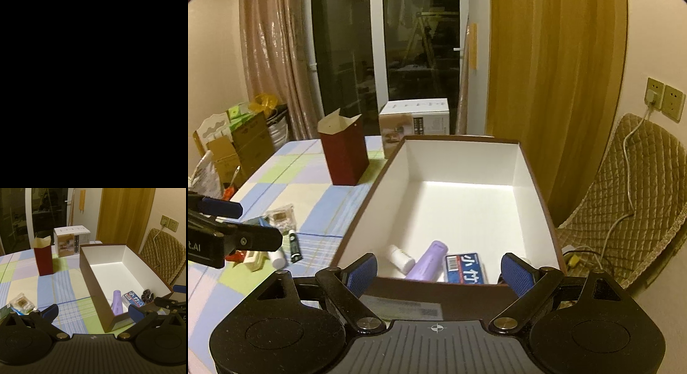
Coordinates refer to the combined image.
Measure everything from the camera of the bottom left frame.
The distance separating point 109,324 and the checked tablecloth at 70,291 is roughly 21.4 cm.
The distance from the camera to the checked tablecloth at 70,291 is 40.7 cm.
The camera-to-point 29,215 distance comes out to 112.1 cm.
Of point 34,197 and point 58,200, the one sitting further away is point 58,200.
